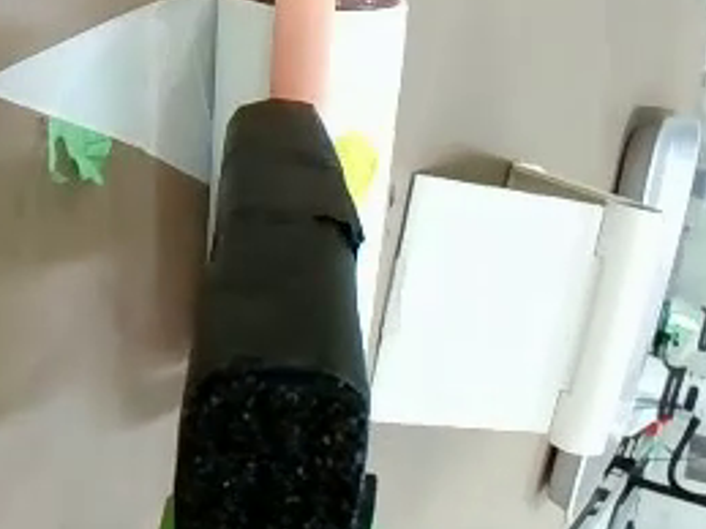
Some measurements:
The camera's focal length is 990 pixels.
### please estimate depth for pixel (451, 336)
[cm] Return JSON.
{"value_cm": 40.6}

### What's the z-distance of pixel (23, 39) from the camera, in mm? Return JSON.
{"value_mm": 186}

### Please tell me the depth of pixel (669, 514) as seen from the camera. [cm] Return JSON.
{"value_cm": 394.8}

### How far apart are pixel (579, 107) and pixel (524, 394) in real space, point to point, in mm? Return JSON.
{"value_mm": 252}

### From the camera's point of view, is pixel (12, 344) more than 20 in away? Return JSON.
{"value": false}

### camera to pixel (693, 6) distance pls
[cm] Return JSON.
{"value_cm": 99.8}

